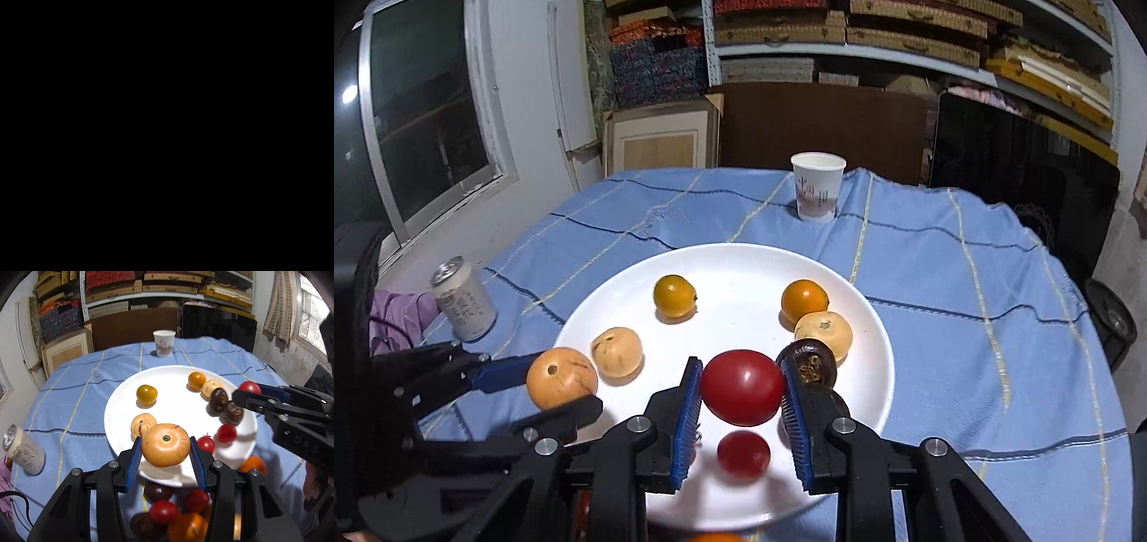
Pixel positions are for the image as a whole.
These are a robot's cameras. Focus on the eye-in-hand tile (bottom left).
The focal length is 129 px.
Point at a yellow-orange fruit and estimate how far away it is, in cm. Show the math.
Location: (146, 394)
Endpoints: (136, 392), (156, 398)
Span in pixels = sqrt((156 - 136)**2 + (398 - 392)**2) = 21 px
Physical span ~ 3.8 cm
Distance from the camera = focal length * physical span / span in pixels = 129 * 3.8 / 21 = 23.3 cm
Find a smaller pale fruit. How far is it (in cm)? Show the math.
Location: (142, 424)
Endpoints: (131, 432), (151, 415)
Span in pixels = sqrt((151 - 131)**2 + (432 - 415)**2) = 26 px
Physical span ~ 3.7 cm
Distance from the camera = focal length * physical span / span in pixels = 129 * 3.7 / 26 = 18.4 cm
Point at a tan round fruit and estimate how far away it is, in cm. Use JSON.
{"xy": [165, 444], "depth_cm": 10.2}
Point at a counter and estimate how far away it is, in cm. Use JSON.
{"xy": [69, 400], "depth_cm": 26.4}
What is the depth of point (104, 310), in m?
0.85
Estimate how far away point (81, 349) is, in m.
0.93
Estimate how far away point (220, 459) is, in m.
0.16
